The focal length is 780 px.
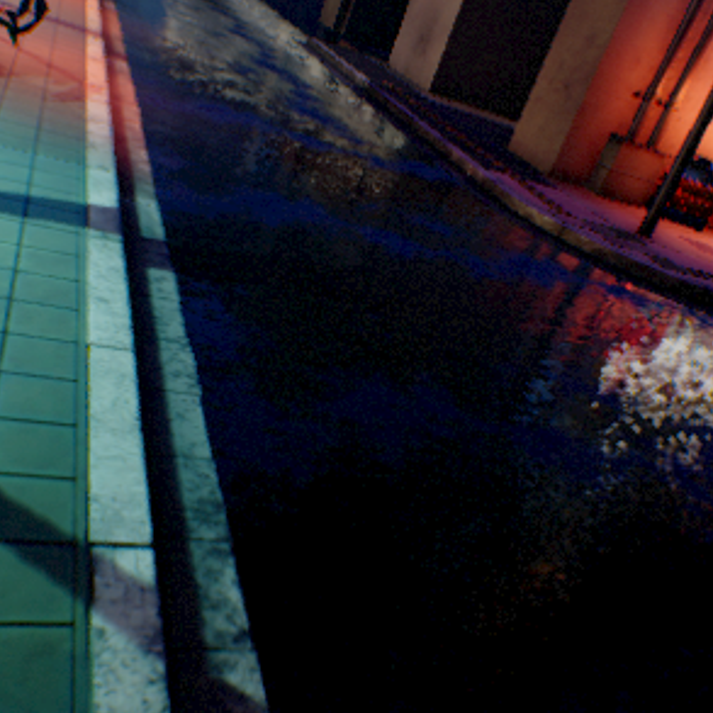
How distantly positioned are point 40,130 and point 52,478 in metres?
4.46

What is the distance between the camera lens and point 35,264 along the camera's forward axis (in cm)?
438

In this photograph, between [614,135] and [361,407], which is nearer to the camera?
[361,407]

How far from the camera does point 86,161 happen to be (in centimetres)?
615

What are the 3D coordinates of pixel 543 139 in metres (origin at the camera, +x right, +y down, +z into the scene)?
(3.32, -3.87, 13.71)

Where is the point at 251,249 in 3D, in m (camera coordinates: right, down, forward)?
(-0.85, -0.88, 6.31)

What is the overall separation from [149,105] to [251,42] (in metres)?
9.20

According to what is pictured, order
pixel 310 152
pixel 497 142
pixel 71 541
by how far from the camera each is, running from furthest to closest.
pixel 497 142, pixel 310 152, pixel 71 541

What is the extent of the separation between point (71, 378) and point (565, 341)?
465cm

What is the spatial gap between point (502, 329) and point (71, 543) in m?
4.63

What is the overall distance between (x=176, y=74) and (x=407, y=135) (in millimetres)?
4192

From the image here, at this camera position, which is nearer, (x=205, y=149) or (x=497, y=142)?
(x=205, y=149)

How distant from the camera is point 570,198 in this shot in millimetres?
12421

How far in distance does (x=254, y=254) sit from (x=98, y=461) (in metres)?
3.35

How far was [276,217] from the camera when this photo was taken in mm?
7224

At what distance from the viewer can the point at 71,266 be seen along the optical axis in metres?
4.51

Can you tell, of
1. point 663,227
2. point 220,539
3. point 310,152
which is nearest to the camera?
point 220,539

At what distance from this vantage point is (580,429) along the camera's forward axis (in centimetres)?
545

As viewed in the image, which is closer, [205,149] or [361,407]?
[361,407]

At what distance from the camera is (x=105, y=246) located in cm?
489

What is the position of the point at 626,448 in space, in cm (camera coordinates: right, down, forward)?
(188, 63, 543)

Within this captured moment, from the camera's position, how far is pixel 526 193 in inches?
452

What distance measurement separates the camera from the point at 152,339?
14.7ft
